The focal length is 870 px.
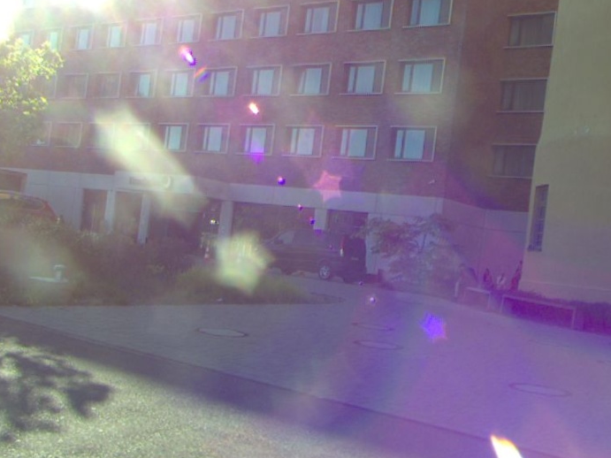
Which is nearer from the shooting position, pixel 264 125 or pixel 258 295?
pixel 258 295

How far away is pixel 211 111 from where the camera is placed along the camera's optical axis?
48.7 meters

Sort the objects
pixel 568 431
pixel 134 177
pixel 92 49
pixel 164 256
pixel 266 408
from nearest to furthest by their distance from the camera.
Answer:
pixel 266 408, pixel 568 431, pixel 164 256, pixel 134 177, pixel 92 49

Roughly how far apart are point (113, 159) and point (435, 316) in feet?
122

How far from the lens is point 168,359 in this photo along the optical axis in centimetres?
1003

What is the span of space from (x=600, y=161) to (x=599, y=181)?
533 millimetres

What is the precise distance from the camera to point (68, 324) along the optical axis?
11815 mm

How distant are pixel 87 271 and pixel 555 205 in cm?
1313

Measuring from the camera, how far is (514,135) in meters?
41.4

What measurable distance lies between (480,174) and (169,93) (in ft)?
65.4

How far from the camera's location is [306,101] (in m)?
44.5

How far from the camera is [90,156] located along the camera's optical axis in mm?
55162

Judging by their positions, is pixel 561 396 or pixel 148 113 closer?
pixel 561 396

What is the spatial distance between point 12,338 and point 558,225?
17725 millimetres

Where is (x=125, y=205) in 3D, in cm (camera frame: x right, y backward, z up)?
(-1203, -5921, 150)

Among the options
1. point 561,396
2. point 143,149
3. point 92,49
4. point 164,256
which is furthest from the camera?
point 92,49

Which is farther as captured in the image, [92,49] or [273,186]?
[92,49]

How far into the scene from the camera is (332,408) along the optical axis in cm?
836

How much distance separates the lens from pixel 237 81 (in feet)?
156

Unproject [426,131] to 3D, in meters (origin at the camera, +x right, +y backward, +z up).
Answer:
(5.55, -39.70, 4.24)

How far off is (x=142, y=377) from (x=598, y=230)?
1717 cm

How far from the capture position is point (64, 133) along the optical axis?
5767 centimetres

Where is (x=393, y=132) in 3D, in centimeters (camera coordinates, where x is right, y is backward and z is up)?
(417, -4098, 433)
